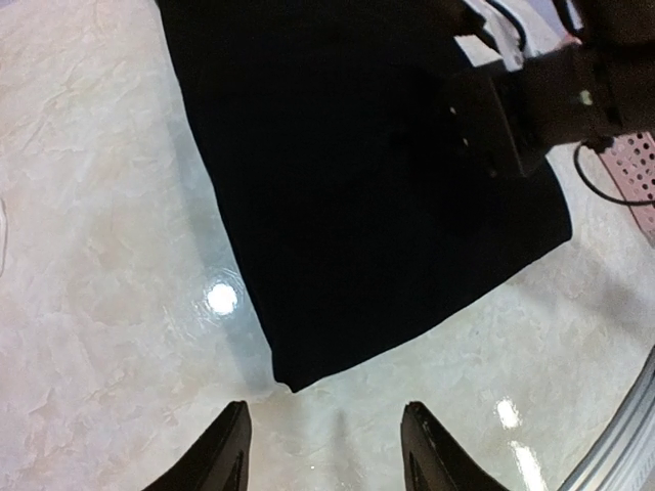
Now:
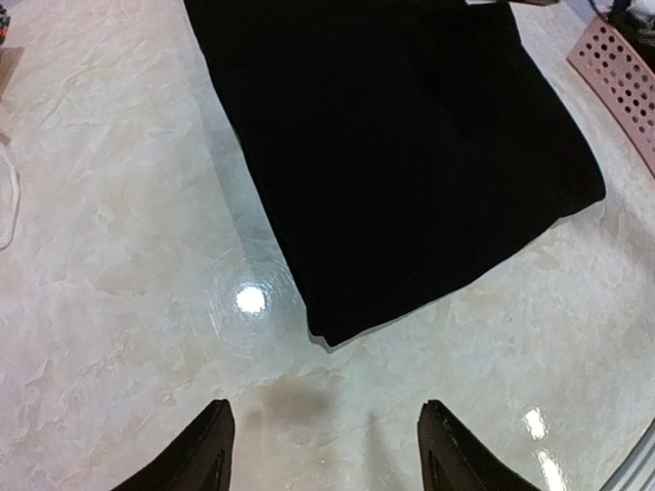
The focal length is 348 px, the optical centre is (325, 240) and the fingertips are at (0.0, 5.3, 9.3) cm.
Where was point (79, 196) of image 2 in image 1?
[68, 227]
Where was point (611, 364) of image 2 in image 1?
[572, 367]
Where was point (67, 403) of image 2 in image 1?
[72, 429]
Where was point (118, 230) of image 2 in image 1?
[109, 261]
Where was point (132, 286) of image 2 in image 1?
[128, 316]
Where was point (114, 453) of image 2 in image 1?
[122, 472]
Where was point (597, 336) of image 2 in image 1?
[558, 342]
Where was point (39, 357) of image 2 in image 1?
[41, 386]
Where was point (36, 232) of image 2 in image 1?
[27, 264]
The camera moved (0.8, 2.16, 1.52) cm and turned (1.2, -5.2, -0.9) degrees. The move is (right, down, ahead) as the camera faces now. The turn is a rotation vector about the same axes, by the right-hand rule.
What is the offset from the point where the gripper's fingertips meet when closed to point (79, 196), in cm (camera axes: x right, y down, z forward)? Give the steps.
Same point in image 1: (68, 227)
Lens distortion: too large to triangulate
Estimated depth ≈ 18.6 cm
Right of the camera ≈ -15.9 cm
Down from the camera ≈ -2.8 cm
From the fingertips = (right, down, depth) - fingertips = (-15.9, -2.8, 18.6) - (0.0, 5.3, 9.3) = (-15.9, -8.1, 9.3) cm
Is that point where the fingertips would close? no
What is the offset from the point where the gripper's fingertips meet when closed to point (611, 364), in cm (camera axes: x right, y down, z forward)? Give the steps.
Same point in image 1: (572, 367)
Lens distortion: significant, but it mostly cancels in the depth
Without the rotation = (572, 367) rotated by (-1.2, 5.2, 0.9) degrees = (623, 390)
Shift in y = 390 - 364 = 26 px
Pixels from centre = 390 - 240 = 150 px
Depth = (focal length × move down - pixels from centre × move ahead) / shift = (348 × 2.16 - 150 × 1.52) / 26 = (751.68 - 228) / 26 = 523.68 / 26 = 20.1 cm
Right of the camera ≈ 23.0 cm
Down from the camera ≈ 10.0 cm
From the fingertips = (right, down, depth) - fingertips = (23.0, 10.0, 20.1) - (0.0, 5.3, 9.3) = (23.0, 4.7, 10.8) cm
Is that point where the fingertips would close? no
